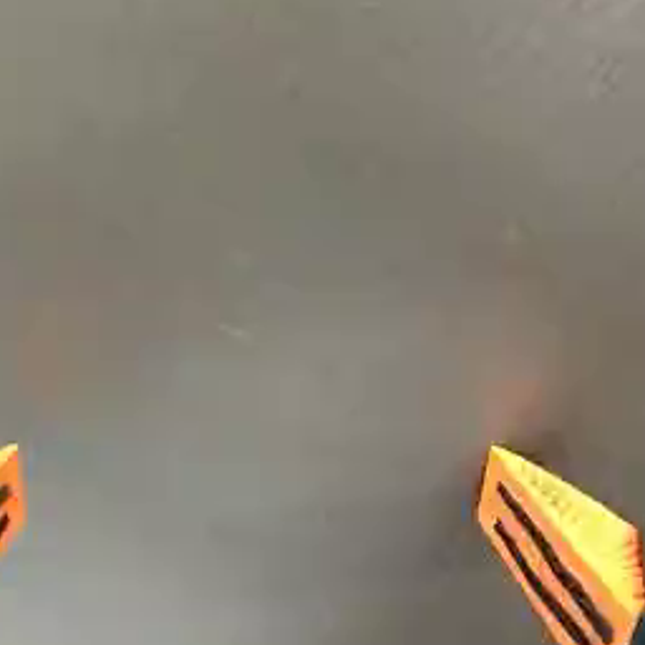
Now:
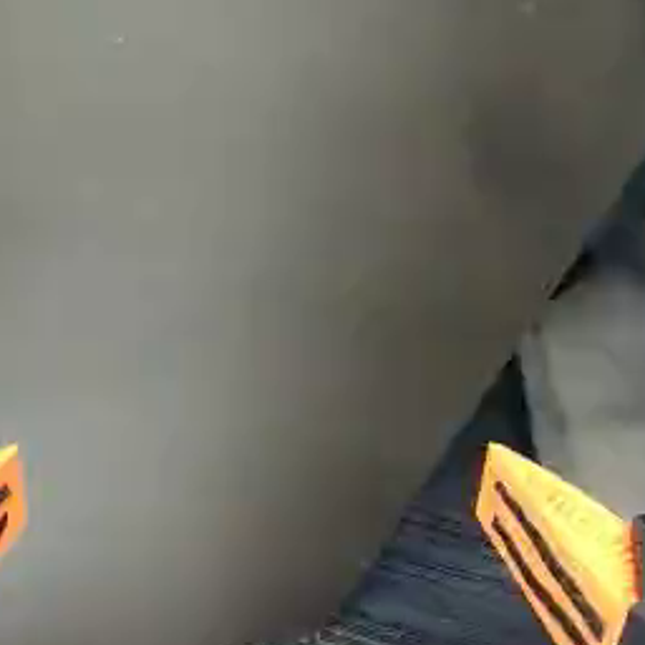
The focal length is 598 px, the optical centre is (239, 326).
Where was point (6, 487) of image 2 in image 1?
moved
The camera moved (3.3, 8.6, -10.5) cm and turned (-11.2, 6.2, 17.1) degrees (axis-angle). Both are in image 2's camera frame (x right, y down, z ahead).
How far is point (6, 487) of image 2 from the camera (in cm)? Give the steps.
Match in image 1: it moved, so can't triangulate
Depth ≈ 17.5 cm
